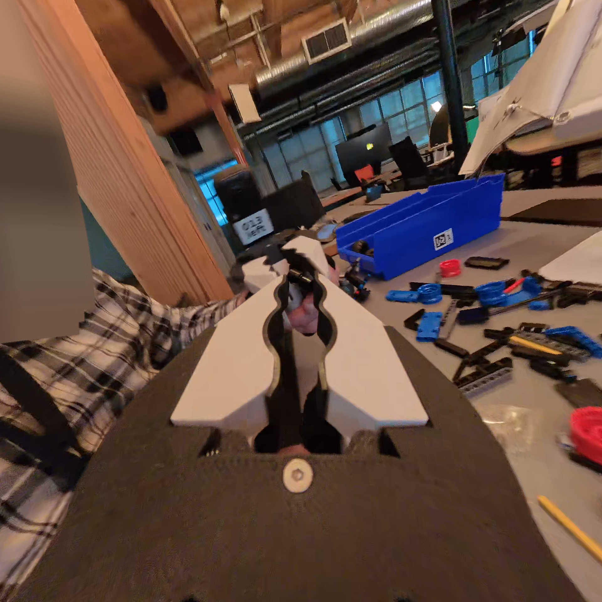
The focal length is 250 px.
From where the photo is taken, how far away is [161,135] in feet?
15.759

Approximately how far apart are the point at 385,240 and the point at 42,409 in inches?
19.03

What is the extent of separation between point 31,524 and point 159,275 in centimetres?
63.9

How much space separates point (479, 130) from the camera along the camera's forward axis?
0.428 m

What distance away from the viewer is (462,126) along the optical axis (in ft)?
3.092

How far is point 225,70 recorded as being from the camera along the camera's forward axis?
4256 millimetres

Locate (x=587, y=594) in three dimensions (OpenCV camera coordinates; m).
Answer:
(0.135, 0.138, 0.119)

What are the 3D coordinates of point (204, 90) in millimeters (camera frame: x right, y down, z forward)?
(-1659, -3629, 4360)

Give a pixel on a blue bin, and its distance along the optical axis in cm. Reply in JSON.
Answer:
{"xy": [420, 228], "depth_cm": 47.3}

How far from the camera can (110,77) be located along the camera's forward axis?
0.624m

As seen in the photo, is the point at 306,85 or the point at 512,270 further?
the point at 306,85

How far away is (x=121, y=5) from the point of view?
108.77 inches

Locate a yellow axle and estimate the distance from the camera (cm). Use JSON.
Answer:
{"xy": [572, 529], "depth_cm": 13.4}

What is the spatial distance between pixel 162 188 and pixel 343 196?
1496mm

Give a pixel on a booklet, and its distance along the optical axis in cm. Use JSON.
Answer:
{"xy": [553, 81], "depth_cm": 27.6}

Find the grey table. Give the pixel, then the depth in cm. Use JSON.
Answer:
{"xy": [537, 247], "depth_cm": 39.8}

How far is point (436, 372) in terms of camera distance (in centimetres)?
7.6

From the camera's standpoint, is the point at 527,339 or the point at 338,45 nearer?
the point at 527,339

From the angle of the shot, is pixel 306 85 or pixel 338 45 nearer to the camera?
pixel 338 45

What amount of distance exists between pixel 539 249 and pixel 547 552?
0.491 meters

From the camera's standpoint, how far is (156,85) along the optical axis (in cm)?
405.7
